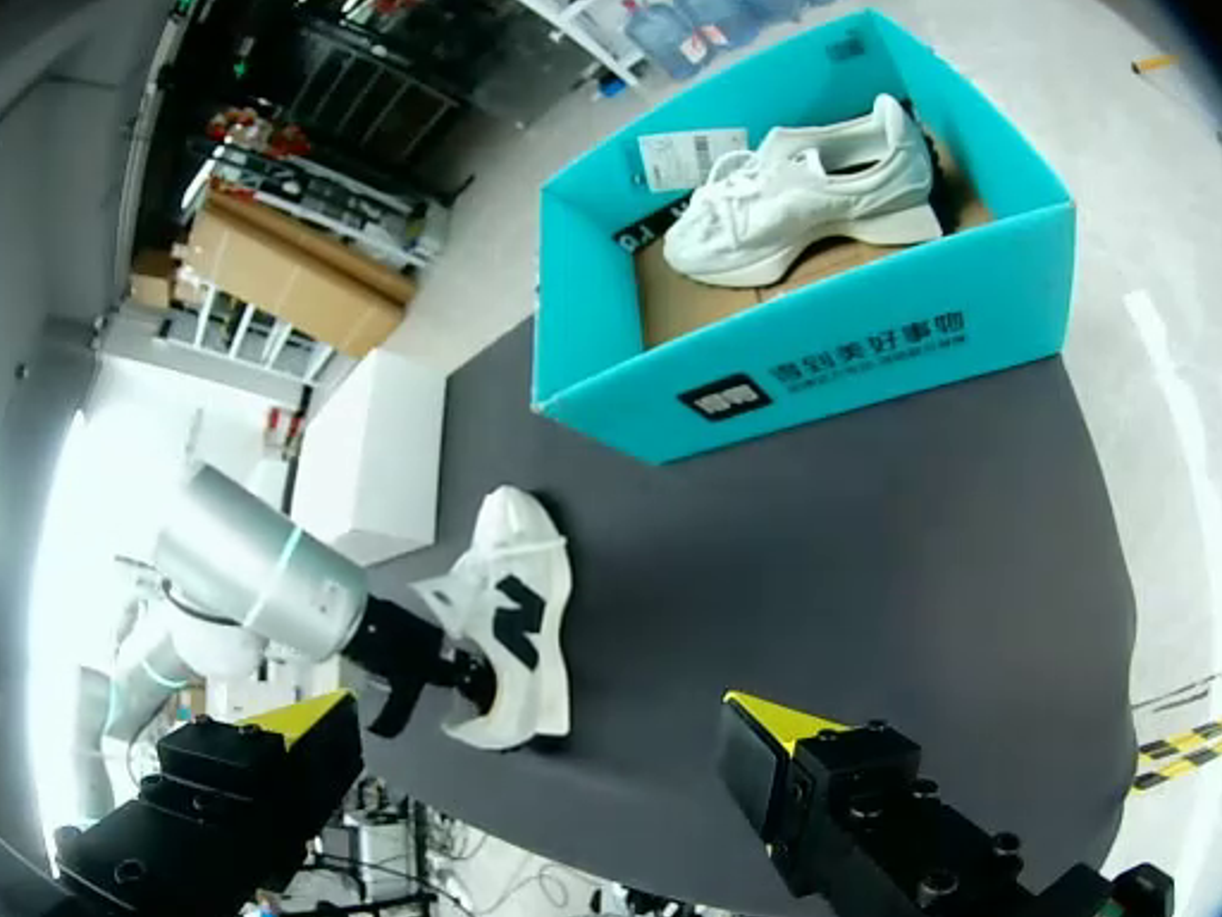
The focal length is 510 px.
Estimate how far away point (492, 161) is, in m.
2.93
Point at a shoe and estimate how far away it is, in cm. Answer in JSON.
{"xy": [504, 593], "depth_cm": 49.9}
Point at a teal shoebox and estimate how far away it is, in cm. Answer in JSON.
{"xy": [812, 335], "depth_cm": 25.7}
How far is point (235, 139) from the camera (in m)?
2.19
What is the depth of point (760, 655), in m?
0.36
